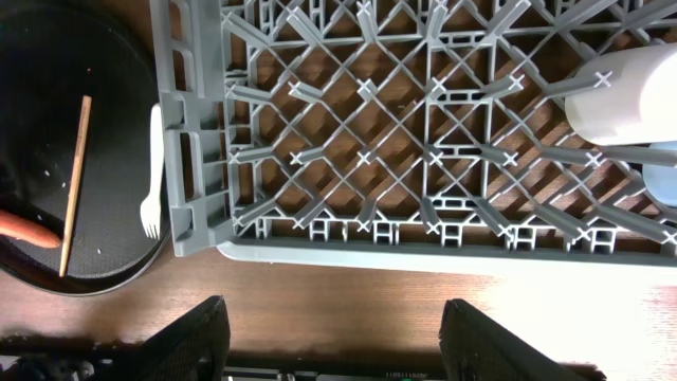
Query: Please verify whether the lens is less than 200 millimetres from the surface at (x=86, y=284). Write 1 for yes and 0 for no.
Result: 0
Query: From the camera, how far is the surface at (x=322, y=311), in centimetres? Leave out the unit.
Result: 40.0
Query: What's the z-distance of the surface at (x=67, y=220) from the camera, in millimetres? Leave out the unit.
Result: 435
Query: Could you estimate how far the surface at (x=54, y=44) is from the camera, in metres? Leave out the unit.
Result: 0.398
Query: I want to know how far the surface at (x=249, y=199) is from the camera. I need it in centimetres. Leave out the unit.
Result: 38.6
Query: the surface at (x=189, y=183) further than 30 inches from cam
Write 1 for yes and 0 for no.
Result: 0
